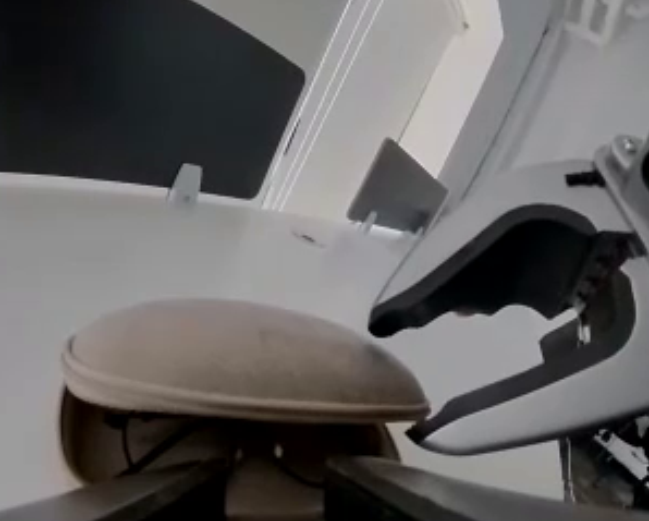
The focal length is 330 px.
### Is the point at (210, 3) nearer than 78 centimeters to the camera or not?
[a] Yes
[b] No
[a]

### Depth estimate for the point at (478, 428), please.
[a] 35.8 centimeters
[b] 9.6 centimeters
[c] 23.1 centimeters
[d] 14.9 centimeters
[b]

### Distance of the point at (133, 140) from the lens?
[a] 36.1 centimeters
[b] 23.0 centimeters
[a]

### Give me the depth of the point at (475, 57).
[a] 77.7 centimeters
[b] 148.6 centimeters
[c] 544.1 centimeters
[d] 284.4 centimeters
[b]

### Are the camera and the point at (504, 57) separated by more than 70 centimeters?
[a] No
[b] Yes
[b]

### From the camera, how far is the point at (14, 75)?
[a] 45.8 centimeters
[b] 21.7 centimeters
[b]

